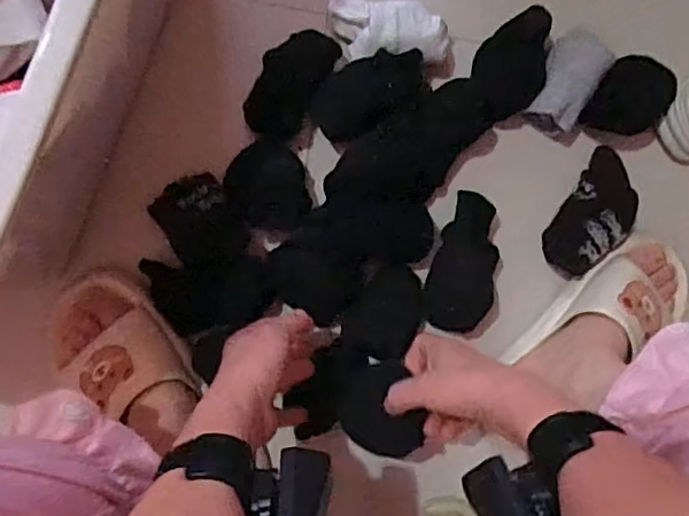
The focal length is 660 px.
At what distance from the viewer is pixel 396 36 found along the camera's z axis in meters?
0.60

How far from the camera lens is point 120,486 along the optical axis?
16.27 inches

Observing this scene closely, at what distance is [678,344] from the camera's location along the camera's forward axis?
48.3 centimetres

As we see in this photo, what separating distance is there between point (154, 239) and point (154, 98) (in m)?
0.13

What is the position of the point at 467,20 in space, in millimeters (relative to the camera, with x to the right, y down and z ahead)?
(132, -255, 703)

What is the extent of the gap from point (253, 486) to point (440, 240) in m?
0.33

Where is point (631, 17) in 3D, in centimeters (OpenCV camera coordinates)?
(32.8, -27.5, 74.6)

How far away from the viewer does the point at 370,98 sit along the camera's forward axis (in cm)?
62.0

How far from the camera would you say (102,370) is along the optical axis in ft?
1.85

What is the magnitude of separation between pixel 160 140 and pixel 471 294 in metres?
0.33

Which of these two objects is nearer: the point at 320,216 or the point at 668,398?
the point at 668,398

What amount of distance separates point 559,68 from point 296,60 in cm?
25.2

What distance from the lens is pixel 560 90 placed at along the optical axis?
2.032 feet

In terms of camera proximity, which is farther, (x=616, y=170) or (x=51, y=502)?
(x=616, y=170)

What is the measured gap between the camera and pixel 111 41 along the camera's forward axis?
0.48 meters

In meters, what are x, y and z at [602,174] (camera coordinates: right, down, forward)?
(0.254, -0.082, 0.643)

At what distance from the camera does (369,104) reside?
62.2cm

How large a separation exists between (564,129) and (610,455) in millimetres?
347

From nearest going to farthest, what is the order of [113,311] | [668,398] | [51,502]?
[51,502] → [668,398] → [113,311]

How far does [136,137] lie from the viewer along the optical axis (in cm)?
61.0

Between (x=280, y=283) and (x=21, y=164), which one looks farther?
(x=280, y=283)

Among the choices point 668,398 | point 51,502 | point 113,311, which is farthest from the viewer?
point 113,311

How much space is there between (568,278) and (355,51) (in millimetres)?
302
